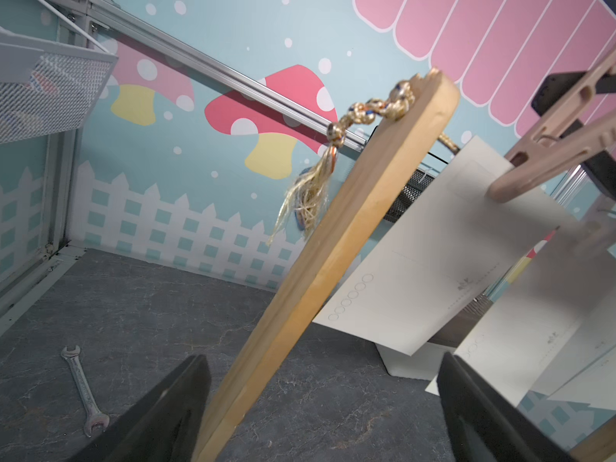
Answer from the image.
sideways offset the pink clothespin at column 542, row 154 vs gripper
Right 97 millimeters
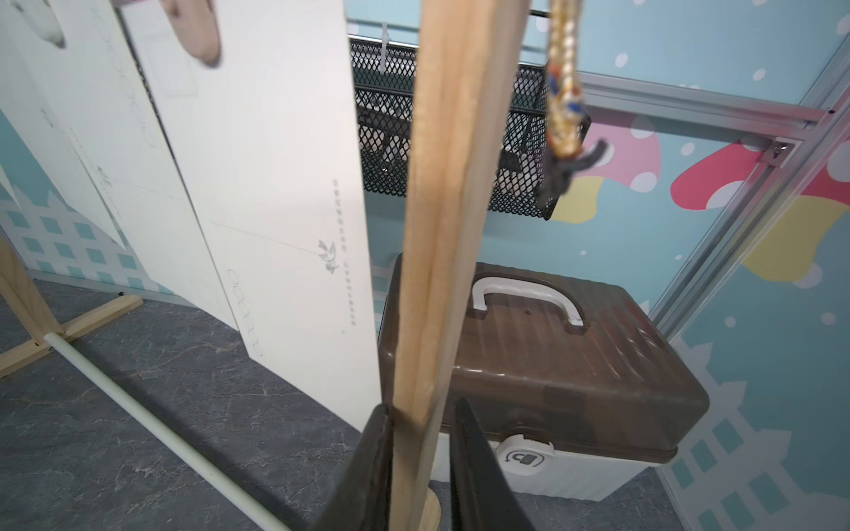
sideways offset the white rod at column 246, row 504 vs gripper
Left 198 millimeters
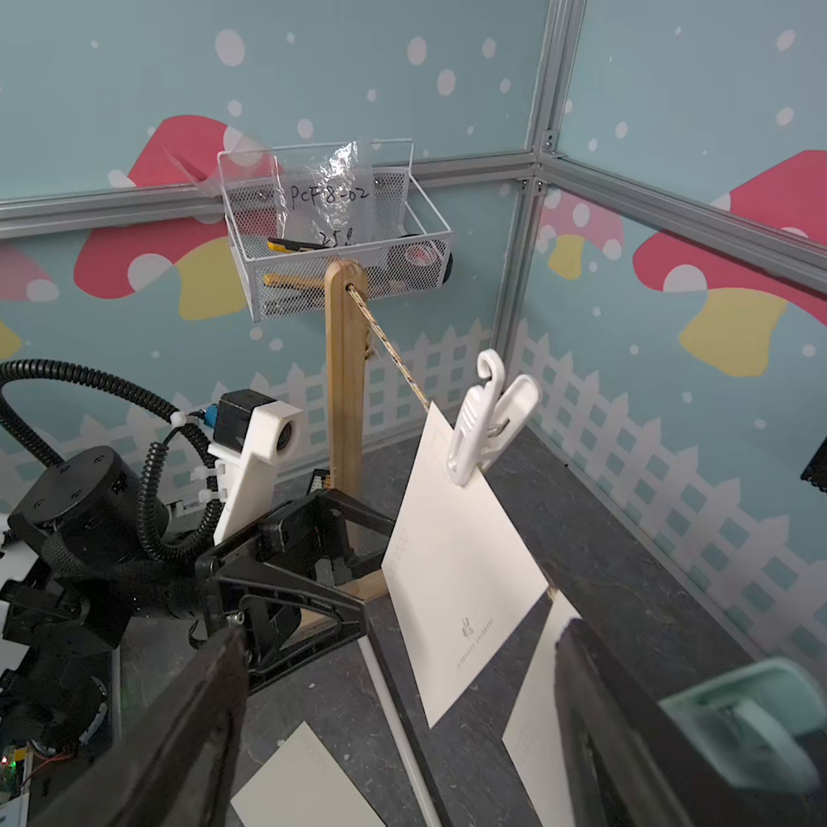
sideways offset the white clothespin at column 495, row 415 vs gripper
Right 39 millimeters
